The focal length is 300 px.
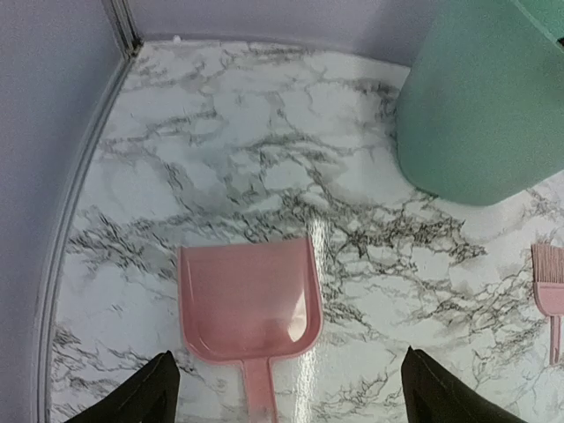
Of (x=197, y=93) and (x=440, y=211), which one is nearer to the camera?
(x=440, y=211)

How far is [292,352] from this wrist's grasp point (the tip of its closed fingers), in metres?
0.211

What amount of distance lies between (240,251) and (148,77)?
1.012 feet

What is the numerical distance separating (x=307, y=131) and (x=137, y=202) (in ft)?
0.761

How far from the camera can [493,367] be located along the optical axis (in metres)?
0.294

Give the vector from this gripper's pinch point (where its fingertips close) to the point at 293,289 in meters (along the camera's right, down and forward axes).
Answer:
(0.006, 0.023, 0.218)

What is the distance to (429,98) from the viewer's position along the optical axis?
26.2 centimetres

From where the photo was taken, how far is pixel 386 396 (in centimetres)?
27.8

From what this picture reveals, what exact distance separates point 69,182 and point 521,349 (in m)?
0.670

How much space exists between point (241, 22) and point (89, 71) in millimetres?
265

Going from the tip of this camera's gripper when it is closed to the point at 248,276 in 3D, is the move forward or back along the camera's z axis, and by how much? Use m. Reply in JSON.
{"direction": "forward", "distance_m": 0.218}

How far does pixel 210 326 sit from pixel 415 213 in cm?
27.7

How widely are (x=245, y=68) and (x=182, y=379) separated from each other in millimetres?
421

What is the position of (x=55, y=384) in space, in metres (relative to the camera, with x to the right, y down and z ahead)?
(-0.279, 0.201, 0.242)

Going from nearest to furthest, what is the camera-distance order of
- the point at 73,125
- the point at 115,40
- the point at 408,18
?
1. the point at 73,125
2. the point at 408,18
3. the point at 115,40

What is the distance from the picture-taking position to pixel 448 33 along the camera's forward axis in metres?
0.209

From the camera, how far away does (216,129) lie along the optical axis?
367 mm

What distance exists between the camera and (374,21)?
0.396 meters

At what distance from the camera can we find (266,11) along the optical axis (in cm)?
40.0

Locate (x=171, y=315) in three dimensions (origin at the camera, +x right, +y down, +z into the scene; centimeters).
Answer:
(-12.4, 10.4, 28.9)

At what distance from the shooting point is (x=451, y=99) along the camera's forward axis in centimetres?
23.1

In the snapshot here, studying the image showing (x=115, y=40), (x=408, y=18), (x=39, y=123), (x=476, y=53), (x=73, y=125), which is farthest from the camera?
(x=115, y=40)

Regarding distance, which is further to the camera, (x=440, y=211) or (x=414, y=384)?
(x=440, y=211)

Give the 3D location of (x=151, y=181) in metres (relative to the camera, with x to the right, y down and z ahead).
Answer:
(-0.167, -0.044, 0.336)

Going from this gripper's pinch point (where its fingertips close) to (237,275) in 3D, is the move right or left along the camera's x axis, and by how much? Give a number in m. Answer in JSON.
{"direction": "left", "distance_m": 0.054}

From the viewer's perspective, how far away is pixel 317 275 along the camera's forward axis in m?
0.318

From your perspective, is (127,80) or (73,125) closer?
(73,125)
